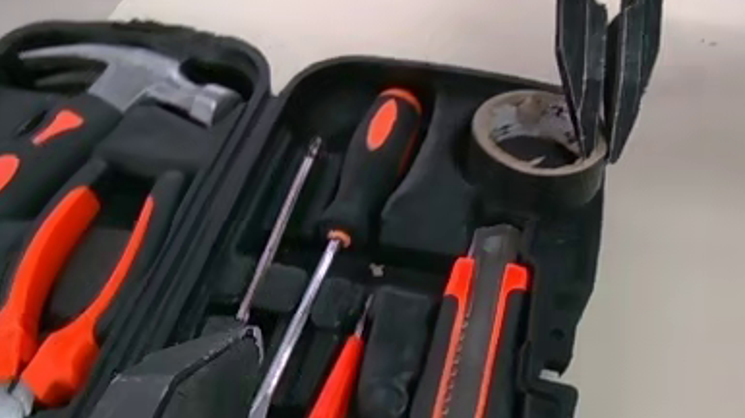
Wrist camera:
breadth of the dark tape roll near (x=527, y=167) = 5.2 cm
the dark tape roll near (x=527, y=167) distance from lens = 28.7 cm
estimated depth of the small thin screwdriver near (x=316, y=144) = 31.7 cm
